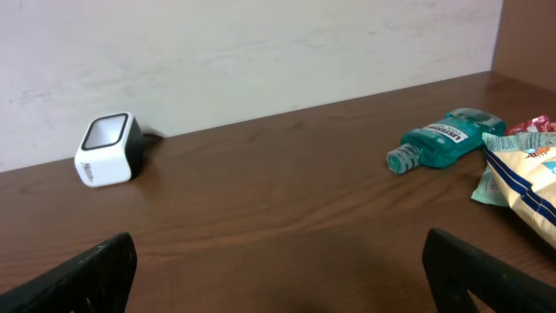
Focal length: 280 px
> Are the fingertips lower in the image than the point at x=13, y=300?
no
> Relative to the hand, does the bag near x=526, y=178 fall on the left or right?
right
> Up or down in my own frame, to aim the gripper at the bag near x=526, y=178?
down
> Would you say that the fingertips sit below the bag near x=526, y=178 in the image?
yes
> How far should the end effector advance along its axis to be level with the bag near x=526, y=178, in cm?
13.7
